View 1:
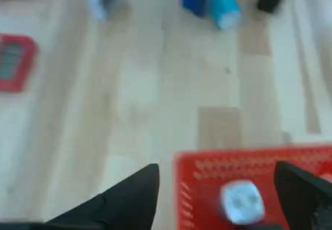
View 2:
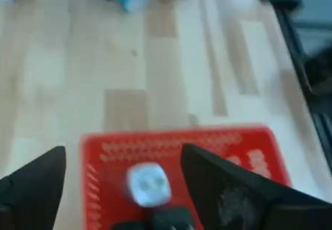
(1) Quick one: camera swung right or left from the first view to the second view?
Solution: Right
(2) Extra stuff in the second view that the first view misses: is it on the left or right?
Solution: Right
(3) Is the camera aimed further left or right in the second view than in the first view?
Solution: Right
